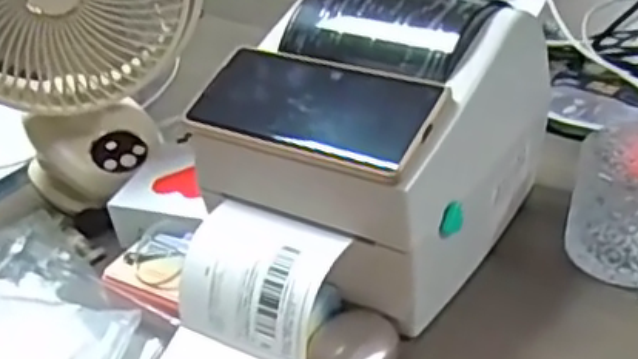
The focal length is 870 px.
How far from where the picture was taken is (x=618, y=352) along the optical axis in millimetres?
536

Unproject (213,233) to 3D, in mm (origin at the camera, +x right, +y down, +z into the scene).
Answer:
(-68, 35, 555)

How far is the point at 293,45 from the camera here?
594 mm

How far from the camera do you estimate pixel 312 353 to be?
0.533m

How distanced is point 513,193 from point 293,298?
199mm

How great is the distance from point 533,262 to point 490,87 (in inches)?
5.63

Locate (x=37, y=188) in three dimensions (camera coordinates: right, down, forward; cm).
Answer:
(-24.8, 0.8, 76.5)

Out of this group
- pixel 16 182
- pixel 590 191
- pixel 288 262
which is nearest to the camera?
pixel 288 262

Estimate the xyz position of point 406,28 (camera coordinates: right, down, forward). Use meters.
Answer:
(0.056, -0.098, 0.561)

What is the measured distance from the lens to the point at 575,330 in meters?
0.557

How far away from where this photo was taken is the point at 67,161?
2.371ft

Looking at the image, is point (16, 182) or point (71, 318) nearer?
point (71, 318)

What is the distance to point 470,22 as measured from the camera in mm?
551

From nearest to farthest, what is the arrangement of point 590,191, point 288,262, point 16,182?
point 288,262 → point 590,191 → point 16,182

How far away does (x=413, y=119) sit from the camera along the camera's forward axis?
1.691 feet

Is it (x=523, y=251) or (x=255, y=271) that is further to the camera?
(x=523, y=251)

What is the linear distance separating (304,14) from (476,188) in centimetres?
16.9

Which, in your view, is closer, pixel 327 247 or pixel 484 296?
pixel 327 247

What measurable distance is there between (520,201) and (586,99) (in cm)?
17.0

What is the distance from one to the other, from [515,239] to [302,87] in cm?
20.6

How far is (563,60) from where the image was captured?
2.785ft

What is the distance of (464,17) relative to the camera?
551mm

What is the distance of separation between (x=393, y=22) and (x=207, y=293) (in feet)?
0.698
